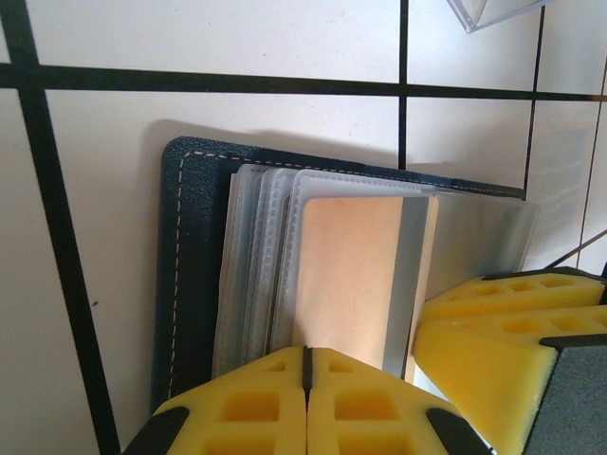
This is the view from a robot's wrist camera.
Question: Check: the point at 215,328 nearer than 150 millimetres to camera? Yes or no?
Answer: yes

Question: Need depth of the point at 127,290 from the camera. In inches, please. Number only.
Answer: 3.1

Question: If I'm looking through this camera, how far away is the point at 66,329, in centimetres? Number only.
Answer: 7.3

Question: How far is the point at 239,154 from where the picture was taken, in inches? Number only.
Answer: 3.4

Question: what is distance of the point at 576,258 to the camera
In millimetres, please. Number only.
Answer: 261

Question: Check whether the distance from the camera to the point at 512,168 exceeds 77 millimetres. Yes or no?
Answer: yes

